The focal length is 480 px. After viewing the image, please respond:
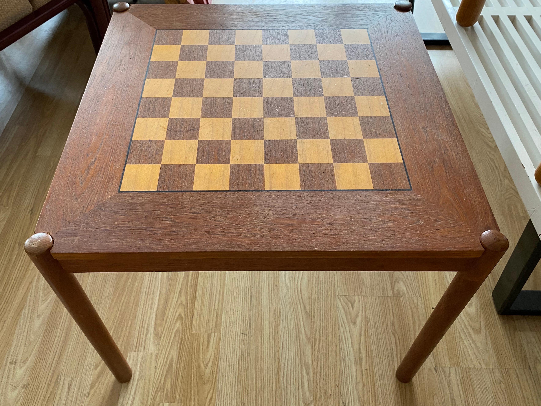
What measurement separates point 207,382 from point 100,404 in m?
0.27

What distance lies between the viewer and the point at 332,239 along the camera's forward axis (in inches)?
33.3

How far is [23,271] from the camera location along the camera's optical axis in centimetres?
143

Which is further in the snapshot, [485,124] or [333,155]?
[485,124]

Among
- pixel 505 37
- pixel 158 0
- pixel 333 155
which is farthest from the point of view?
pixel 158 0

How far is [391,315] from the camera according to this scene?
53.4 inches

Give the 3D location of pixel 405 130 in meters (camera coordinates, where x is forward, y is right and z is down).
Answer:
(1.05, 0.30, -0.16)

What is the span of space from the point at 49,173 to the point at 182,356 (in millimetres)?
874

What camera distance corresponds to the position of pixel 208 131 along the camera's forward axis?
1.04 metres

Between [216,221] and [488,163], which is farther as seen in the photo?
[488,163]

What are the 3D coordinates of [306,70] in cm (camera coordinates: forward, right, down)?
(120, 9, -33)

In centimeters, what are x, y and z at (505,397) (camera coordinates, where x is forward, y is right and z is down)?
(121, 58, 48)

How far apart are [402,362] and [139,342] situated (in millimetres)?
689

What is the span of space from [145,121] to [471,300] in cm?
104

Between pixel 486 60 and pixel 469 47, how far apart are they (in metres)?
0.06

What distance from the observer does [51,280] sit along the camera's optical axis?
871mm

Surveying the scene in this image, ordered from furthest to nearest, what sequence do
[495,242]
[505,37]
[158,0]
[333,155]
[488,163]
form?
1. [158,0]
2. [488,163]
3. [505,37]
4. [333,155]
5. [495,242]

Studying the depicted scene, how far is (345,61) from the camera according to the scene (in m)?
1.23

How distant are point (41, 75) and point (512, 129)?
6.29ft

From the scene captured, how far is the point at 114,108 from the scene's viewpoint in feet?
3.56

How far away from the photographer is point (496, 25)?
128 cm

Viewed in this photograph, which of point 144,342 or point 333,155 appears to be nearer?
point 333,155

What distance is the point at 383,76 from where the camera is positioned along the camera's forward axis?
1184 millimetres
